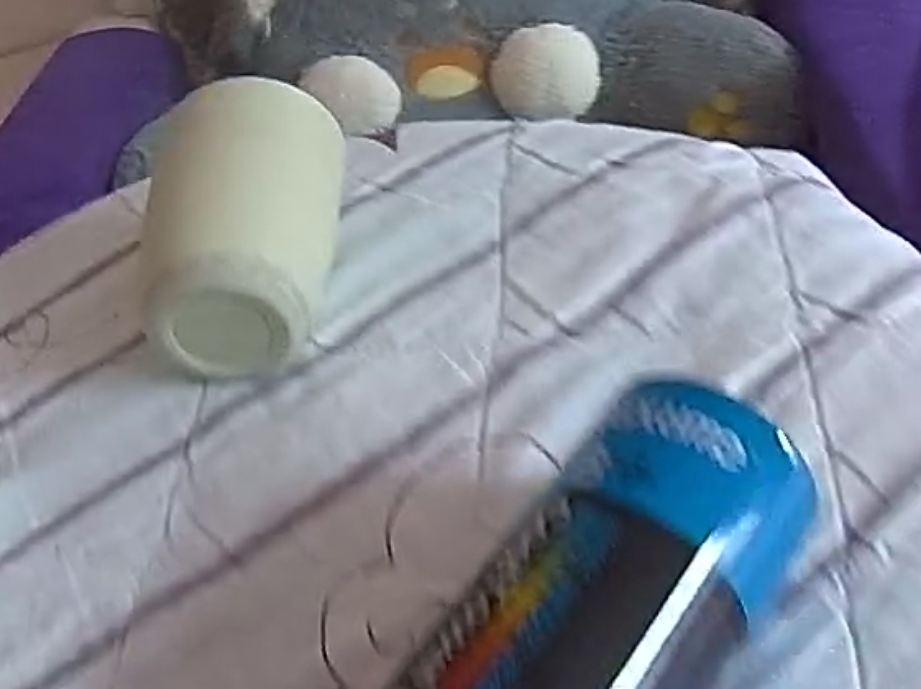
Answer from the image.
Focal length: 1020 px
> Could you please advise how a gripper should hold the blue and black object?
Grip it firmly around its body
> What distance separates the pale green cup at (243, 227) from the camera?
34.2 cm
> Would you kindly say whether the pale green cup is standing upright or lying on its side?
Lying on its side
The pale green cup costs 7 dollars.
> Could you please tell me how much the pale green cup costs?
The pale green cup costs 7 dollars.
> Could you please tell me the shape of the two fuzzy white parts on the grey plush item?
They are round, like balls.
> How wide is the pale green cup at (243, 227), for grasping purposes?
7.4 cm
